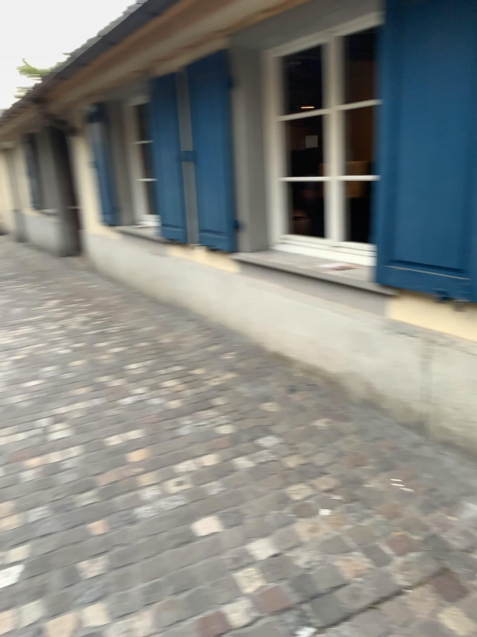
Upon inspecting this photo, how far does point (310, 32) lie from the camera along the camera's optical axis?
2904 mm

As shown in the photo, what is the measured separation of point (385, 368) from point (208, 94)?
87.0 inches

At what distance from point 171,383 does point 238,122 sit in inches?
66.8

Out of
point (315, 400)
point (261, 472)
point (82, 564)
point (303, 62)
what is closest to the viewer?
point (82, 564)

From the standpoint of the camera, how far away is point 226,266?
3.70 metres

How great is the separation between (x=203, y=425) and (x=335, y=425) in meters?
0.66

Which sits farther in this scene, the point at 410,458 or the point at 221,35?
the point at 221,35

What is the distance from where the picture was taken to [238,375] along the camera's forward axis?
3264 millimetres

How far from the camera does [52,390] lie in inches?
128

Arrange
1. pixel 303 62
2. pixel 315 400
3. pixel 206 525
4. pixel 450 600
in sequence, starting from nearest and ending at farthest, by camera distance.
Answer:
pixel 450 600 < pixel 206 525 < pixel 315 400 < pixel 303 62

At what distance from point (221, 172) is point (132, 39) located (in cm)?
110

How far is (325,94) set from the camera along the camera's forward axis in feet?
9.67

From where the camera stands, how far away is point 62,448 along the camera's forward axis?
259cm

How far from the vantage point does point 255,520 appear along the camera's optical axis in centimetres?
200

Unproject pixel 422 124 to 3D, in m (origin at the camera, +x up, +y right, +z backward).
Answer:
(0.76, 0.72, -2.09)

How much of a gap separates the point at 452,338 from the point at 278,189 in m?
1.75

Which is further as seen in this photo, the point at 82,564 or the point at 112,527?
the point at 112,527

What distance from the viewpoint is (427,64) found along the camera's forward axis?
203 cm

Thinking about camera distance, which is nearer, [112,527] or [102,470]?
[112,527]

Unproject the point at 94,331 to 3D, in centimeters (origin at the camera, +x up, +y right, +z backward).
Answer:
(-12, -120, -437)

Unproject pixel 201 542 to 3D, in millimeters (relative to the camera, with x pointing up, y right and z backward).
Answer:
(-809, -137, -1903)

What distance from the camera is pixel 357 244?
2.98 m

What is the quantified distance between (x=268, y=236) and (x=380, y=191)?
1.30 meters
